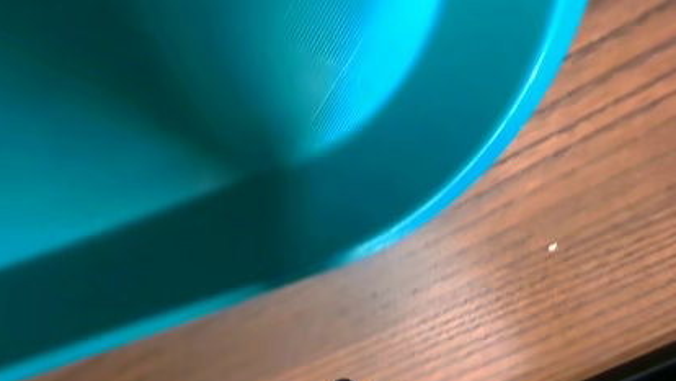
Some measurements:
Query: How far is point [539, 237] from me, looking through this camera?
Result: 13.5 cm.
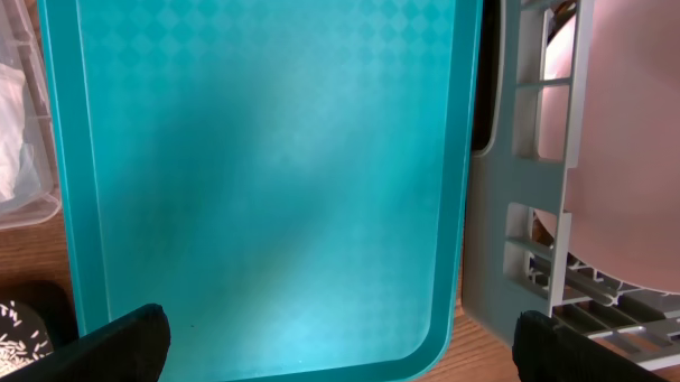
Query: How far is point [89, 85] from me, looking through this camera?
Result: 25.1 cm.
